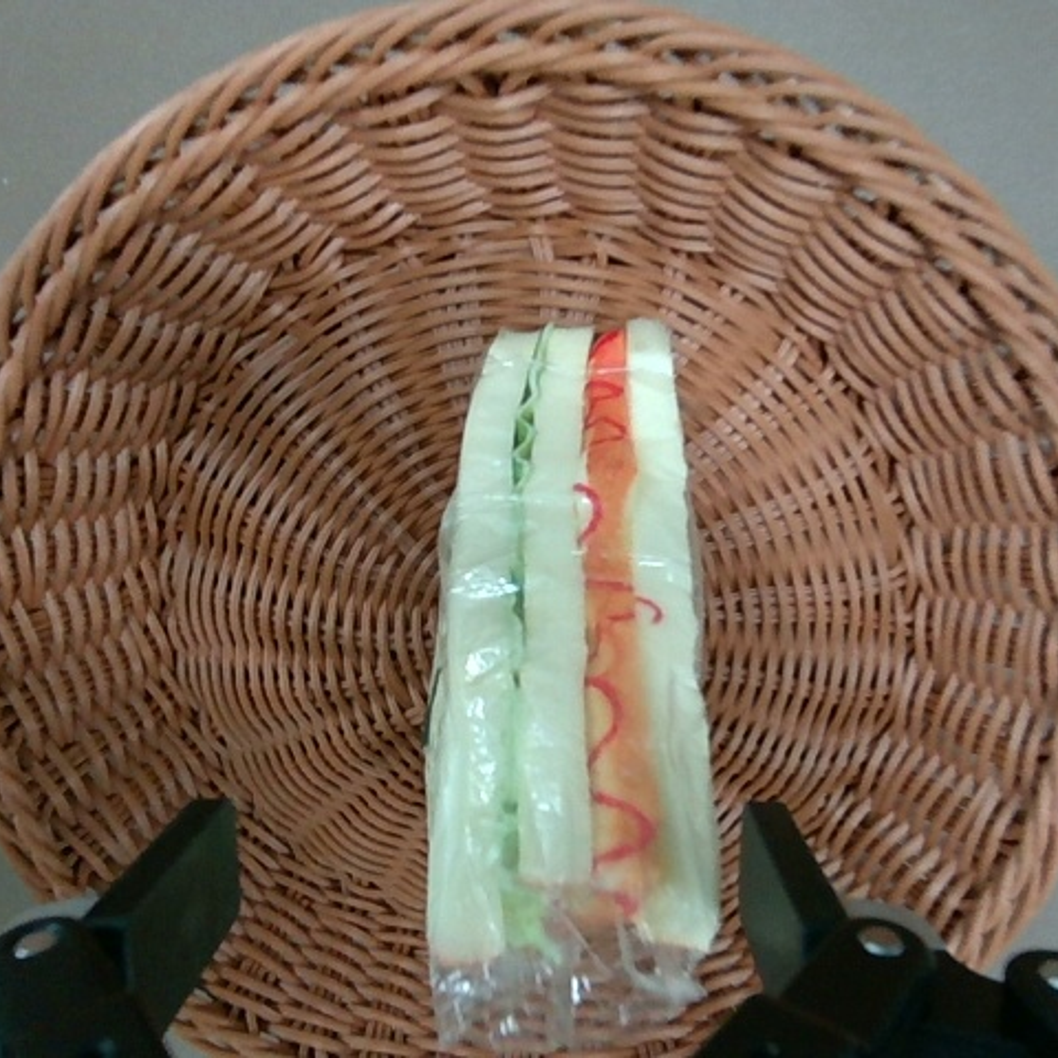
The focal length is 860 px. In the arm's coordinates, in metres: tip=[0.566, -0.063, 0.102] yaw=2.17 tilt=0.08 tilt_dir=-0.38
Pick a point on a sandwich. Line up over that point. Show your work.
Sandwich: pixel (565, 686)
Going straight down, the gripper lands at: (495, 814)
Gap right in the image ~ 0.014 m
Gap up in the image ~ 0.028 m
Image right, in the arm's axes = (cos(yaw), sin(yaw)) = (cos(2.17), sin(2.17)) = (-0.564, 0.826)
Image up, in the arm's axes = (-sin(yaw), cos(yaw)) = (-0.826, -0.564)
Move = gap right * image right + gap up * image up = 0.014 * (-0.564, 0.826) + 0.028 * (-0.826, -0.564) = (-0.031, -0.004) m
Goal = tip + move = (0.566, -0.063) + (-0.031, -0.004) = (0.535, -0.067) m
Length of the move = sqrt((-0.031)**2 + (-0.004)**2) = 0.031 m
Already lined up (within 0.02 m)? 0.031 >= 0.02, so no
